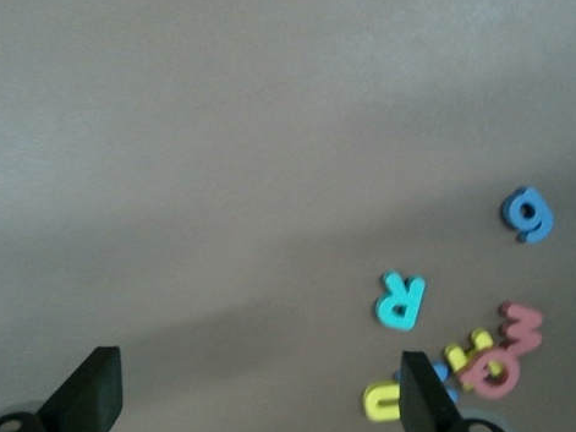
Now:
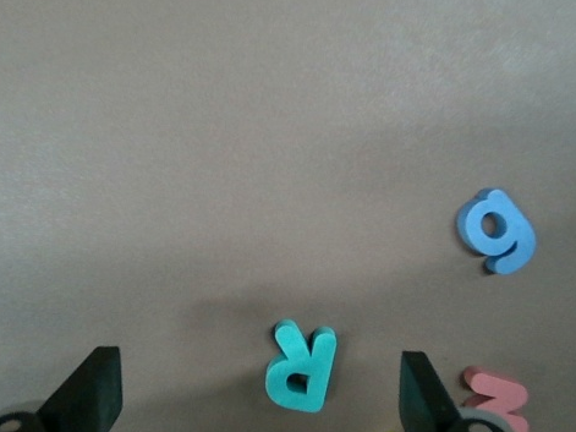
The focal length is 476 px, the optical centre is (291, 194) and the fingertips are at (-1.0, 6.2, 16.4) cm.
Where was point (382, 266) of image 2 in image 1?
[453, 236]
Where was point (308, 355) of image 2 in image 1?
[406, 293]
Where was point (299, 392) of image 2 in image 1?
[399, 316]
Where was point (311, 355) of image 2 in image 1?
[408, 293]
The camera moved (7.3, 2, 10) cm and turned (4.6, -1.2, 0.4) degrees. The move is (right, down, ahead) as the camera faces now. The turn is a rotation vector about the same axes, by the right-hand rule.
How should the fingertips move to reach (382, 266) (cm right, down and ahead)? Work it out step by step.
Match in image 1: (453, 236)
Lens distortion: small
Without the rotation = (453, 236) rotated by (-4.6, 1.2, -0.4) degrees = (466, 274)
Disparity in x = 466 - 382 = 84 px
Pixels from centre = 466 - 291 = 175 px
Depth = (focal length * move right - pixels from centre * move ahead) / disparity = (476 * 7.3 - 175 * 10) / 84 = (3474.8 - 1750) / 84 = 1724.8 / 84 = 20.5 cm
Right of the camera = (x - centre x) * depth / focal length = (382 - 291) * 20.5 / 476 = 3.9 cm
Down from the camera = (y - centre y) * depth / focal length = (266 - 194) * 20.5 / 476 = 3.1 cm
Offset = (right, down, depth) - fingertips = (3.9, 3.1, 20.5) - (-1.0, 6.2, 16.4) = (4.9, -3.1, 4.1) cm
Would closing now pinch that exact spot? no
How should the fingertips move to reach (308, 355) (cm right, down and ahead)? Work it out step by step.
Match in image 1: (406, 293)
Lens distortion: small
Without the rotation = (406, 293) rotated by (-4.6, 1.2, -0.4) degrees = (420, 333)
Disparity in x = 420 - 308 = 112 px
Pixels from centre = 420 - 291 = 129 px
Depth = (focal length * move right - pixels from centre * move ahead) / disparity = (476 * 7.3 - 129 * 10) / 112 = (3474.8 - 1290) / 112 = 2184.8 / 112 = 19.5 cm
Right of the camera = (x - centre x) * depth / focal length = (308 - 291) * 19.5 / 476 = 0.7 cm
Down from the camera = (y - centre y) * depth / focal length = (355 - 194) * 19.5 / 476 = 6.6 cm
Offset = (right, down, depth) - fingertips = (0.7, 6.6, 19.5) - (-1.0, 6.2, 16.4) = (1.7, 0.4, 3.1) cm
Would closing now pinch that exact spot? no
